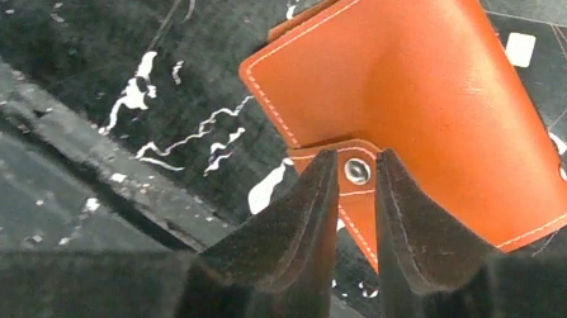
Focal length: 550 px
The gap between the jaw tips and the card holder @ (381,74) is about 4 cm.
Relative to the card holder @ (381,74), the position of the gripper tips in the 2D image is lower.
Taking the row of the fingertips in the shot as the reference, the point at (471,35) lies above it.
